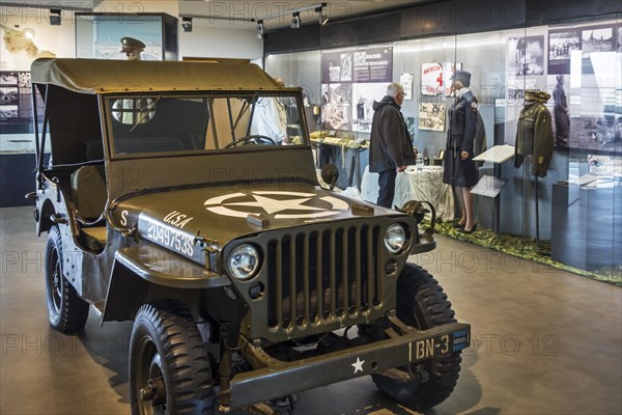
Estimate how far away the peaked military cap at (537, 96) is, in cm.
801.6
